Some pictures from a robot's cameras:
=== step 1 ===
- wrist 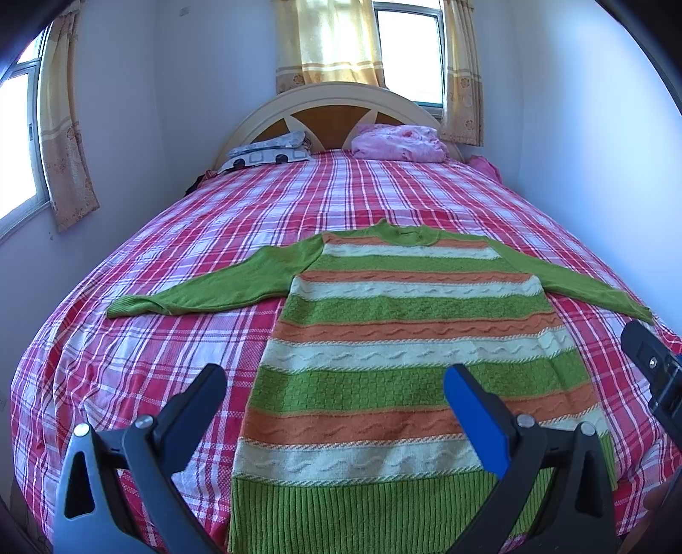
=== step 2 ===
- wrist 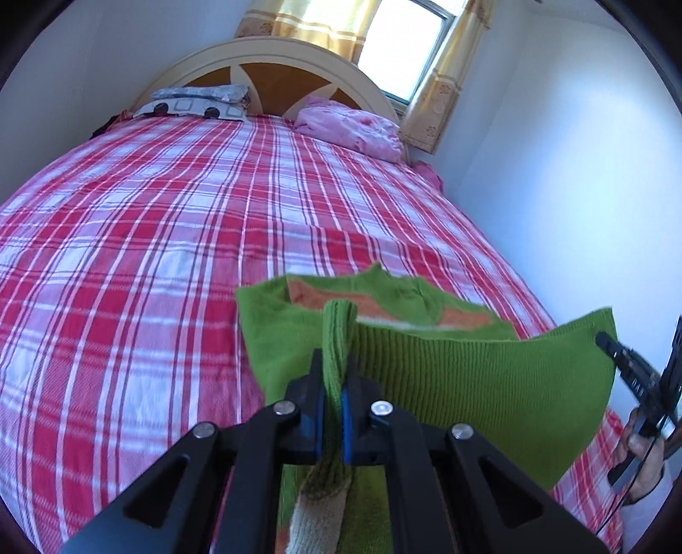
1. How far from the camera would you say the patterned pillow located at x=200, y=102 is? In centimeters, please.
87.6 centimetres
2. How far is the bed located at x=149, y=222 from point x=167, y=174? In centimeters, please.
20.2 centimetres
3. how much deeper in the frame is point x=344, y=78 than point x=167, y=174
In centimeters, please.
74.0 centimetres
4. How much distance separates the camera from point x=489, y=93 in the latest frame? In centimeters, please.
133.8 centimetres
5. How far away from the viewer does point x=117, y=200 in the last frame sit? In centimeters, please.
30.5 centimetres
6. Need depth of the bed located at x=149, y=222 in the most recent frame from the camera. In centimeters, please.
29.4 centimetres
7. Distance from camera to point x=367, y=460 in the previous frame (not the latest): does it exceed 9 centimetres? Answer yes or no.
yes
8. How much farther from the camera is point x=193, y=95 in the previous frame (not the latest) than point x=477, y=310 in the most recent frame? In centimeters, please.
96.3 centimetres
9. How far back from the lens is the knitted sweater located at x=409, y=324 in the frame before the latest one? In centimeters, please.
30.4 centimetres
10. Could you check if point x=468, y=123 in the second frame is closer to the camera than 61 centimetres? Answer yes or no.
no
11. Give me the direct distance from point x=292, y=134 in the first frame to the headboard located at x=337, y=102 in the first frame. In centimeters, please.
38.3 centimetres
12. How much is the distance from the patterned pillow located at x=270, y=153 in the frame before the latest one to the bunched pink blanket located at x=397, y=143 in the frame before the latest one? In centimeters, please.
75.2 centimetres
